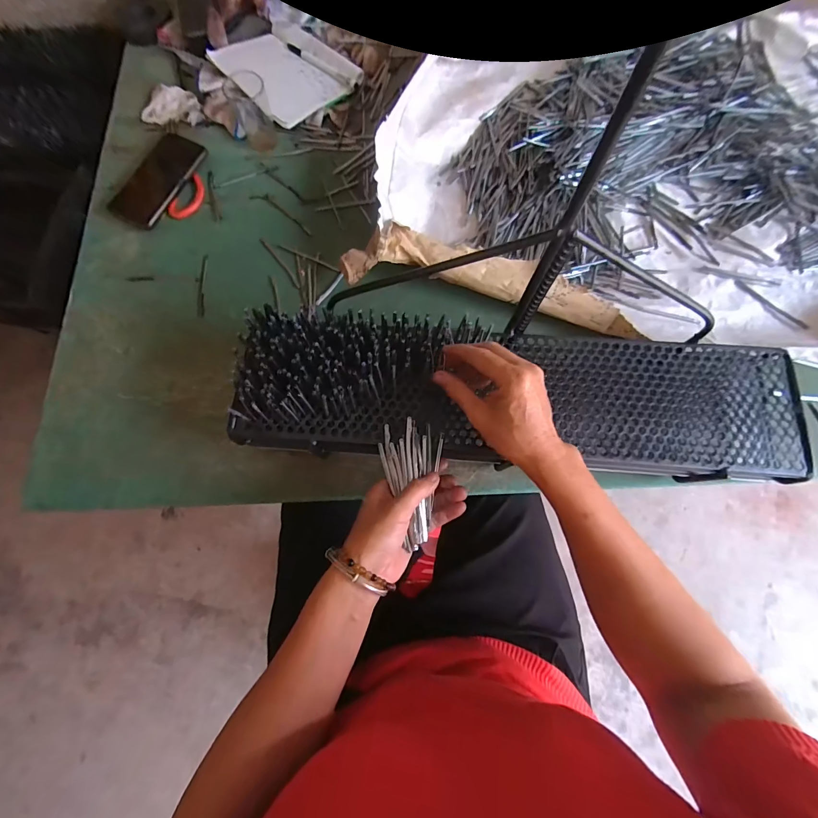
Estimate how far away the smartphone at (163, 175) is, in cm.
55.6
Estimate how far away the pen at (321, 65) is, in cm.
61.3
